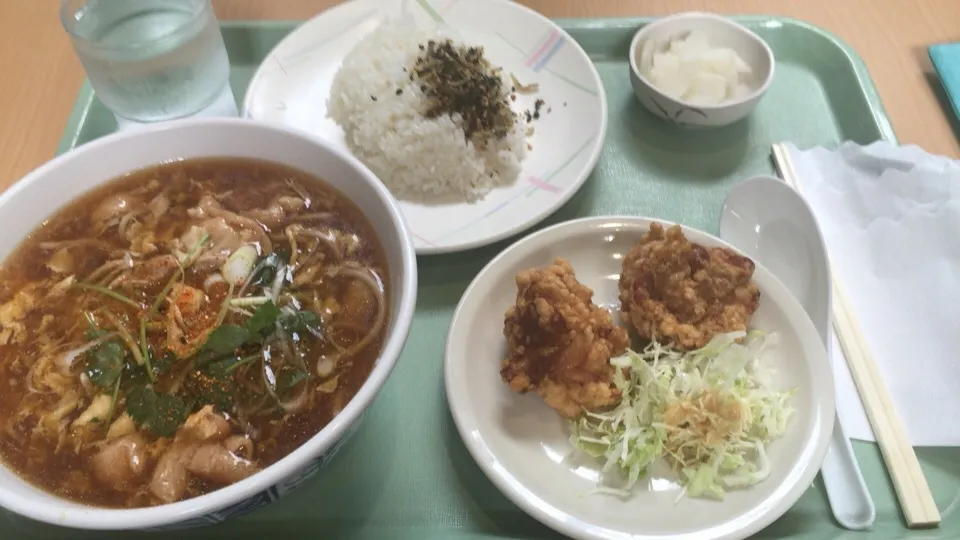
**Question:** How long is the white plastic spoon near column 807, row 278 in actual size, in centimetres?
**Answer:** 17.9 cm

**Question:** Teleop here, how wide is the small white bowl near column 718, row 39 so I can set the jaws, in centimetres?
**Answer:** 7.9 cm

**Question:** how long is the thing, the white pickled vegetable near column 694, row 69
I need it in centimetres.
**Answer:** 6.2 cm

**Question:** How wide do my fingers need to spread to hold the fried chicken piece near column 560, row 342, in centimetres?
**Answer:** 5.2 cm

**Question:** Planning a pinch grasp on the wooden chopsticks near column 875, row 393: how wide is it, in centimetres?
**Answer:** 1.2 cm

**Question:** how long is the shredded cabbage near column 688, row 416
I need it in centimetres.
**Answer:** 9.6 cm

